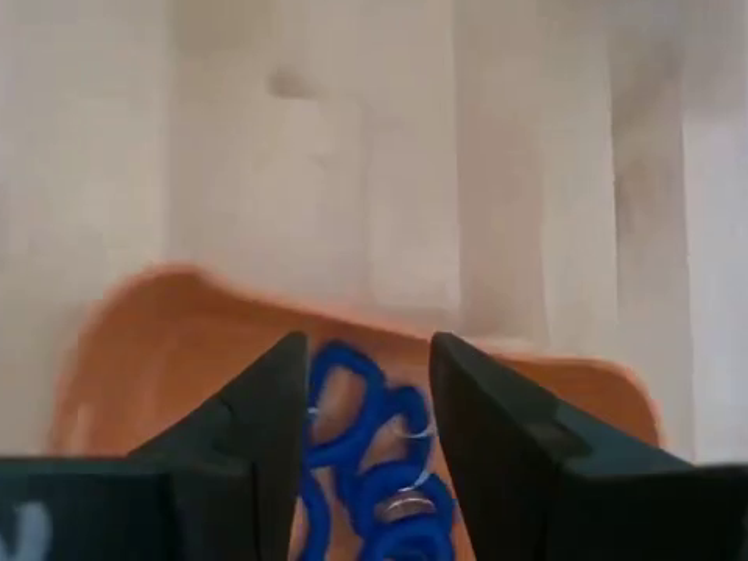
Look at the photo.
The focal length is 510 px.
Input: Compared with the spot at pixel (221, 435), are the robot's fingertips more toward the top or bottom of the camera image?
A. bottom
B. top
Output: B
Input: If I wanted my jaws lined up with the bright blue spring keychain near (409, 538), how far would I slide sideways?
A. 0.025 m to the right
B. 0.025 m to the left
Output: A
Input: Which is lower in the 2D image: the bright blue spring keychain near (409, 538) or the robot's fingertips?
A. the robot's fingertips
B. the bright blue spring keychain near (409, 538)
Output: B
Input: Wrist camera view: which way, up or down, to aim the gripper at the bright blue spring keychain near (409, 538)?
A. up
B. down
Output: B
